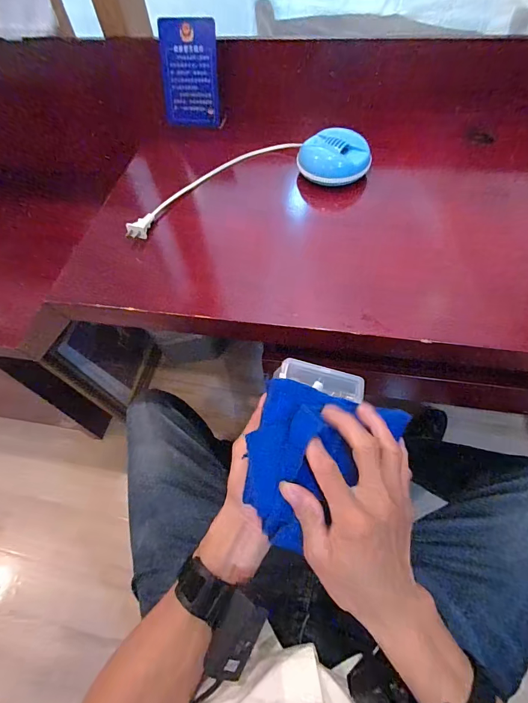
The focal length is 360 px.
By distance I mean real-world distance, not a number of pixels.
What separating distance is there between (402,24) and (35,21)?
1.919ft

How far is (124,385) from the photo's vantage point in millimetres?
1169

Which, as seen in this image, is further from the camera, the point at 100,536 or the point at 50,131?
the point at 100,536

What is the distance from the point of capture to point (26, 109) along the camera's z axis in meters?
0.851

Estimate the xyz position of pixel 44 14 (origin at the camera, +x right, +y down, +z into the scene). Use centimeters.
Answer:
(-32.4, -49.9, 53.5)

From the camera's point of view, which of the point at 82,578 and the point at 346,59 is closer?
the point at 346,59

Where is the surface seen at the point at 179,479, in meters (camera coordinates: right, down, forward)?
(-0.130, 0.196, 0.555)

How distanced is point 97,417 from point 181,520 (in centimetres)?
72.6

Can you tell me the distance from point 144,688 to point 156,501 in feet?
0.771

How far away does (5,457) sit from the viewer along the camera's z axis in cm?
162.0

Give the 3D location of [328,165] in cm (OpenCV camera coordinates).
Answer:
(9.7, -28.3, 55.1)

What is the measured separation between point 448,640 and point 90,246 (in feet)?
3.920

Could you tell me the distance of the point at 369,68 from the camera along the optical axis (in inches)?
26.67

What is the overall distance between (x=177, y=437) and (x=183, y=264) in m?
0.714

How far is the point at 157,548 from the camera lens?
486 mm

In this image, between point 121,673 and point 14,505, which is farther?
point 14,505

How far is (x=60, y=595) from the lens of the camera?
1.094 metres

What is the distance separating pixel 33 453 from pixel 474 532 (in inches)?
72.56

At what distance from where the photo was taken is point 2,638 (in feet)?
3.277

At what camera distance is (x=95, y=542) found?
3.908 feet

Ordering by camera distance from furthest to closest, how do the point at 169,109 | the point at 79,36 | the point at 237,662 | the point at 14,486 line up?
1. the point at 14,486
2. the point at 79,36
3. the point at 169,109
4. the point at 237,662

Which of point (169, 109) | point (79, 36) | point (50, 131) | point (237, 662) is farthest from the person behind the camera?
point (50, 131)

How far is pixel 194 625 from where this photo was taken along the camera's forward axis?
32.9cm
